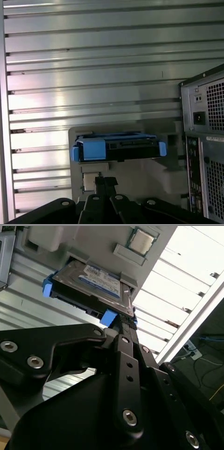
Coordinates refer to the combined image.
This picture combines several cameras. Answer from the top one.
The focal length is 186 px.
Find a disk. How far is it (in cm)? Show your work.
Location: (119, 146)
Endpoints: (71, 149), (166, 145)
Size in the image = √((166 - 71)² + (149 - 145)²) = 95 px
Actual size ≈ 11.0 cm
Depth = focal length · actual size / size in the image = 186 · 11.0 / 95 = 21.5 cm
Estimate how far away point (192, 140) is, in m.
0.347
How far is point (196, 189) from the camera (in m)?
0.342
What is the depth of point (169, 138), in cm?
34.6
